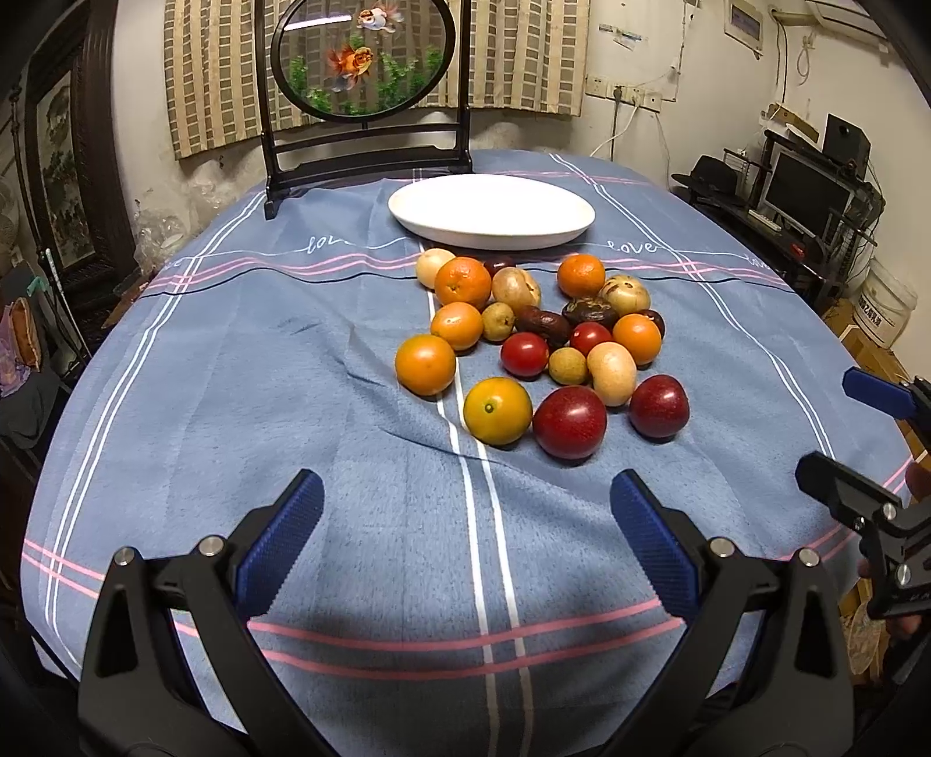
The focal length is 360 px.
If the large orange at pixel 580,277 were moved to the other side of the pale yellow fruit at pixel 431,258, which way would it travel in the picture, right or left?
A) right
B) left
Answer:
B
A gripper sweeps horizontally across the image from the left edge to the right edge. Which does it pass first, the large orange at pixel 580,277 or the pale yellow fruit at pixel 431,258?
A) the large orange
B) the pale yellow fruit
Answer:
B
